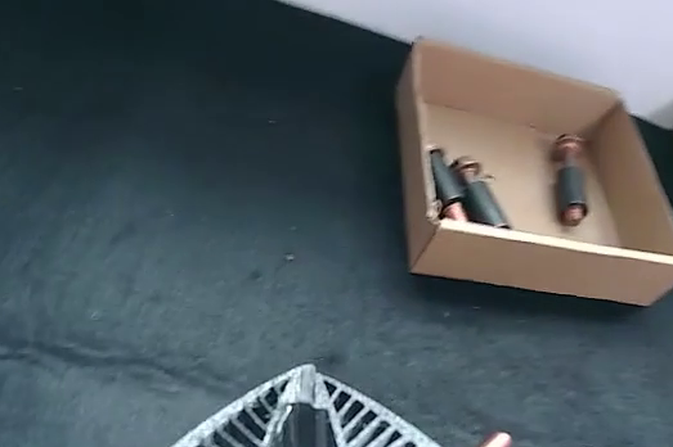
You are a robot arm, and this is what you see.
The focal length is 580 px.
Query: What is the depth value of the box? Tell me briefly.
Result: 29.7 centimetres, roughly.
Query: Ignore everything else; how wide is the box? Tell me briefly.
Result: 15.4 centimetres wide.
